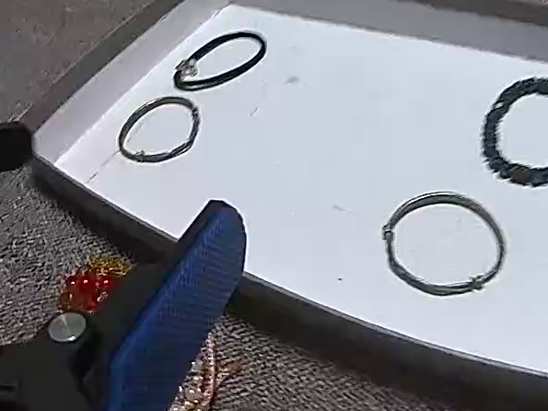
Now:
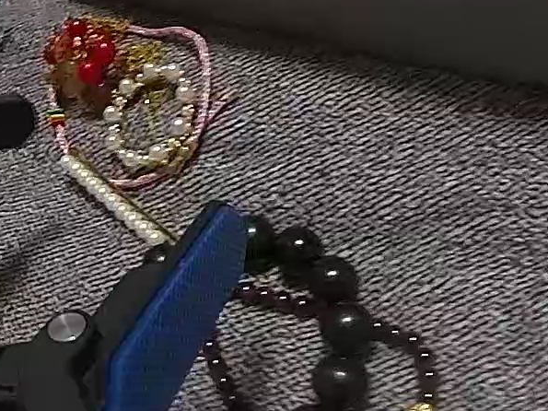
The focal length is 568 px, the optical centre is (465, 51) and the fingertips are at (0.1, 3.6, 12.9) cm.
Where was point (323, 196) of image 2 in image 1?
out of view
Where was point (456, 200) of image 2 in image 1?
out of view
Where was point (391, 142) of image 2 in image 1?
out of view
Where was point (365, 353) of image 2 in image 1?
out of view
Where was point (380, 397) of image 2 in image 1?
out of view
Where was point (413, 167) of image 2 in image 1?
out of view
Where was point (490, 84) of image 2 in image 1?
[458, 387]
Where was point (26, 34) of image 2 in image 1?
[37, 252]
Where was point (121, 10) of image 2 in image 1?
[124, 248]
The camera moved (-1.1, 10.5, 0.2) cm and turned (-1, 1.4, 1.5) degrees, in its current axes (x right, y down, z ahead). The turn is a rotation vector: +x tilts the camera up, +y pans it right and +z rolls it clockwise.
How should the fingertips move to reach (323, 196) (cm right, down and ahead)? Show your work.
Match in image 1: out of view, so can't triangulate
Estimated depth ≈ 16.2 cm
Right of the camera ≈ -4.2 cm
Down from the camera ≈ 4.3 cm
Offset = (right, down, depth) - fingertips = (-4.2, 4.3, 16.2) - (0.1, 3.6, 12.9) = (-4.3, 0.7, 3.3) cm
Between the fingers? no
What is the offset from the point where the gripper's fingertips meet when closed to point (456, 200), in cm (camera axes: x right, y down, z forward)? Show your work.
Match in image 1: out of view, so can't triangulate
Estimated depth ≈ 15.9 cm
Right of the camera = (x - centre x) * depth / focal length = (456 - 465) * 15.9 / 568 = -0.3 cm
Down from the camera = (y - centre y) * depth / focal length = (200 - 51) * 15.9 / 568 = 4.2 cm
Offset = (right, down, depth) - fingertips = (-0.3, 4.2, 15.9) - (0.1, 3.6, 12.9) = (-0.4, 0.6, 3.0) cm
Between the fingers? no
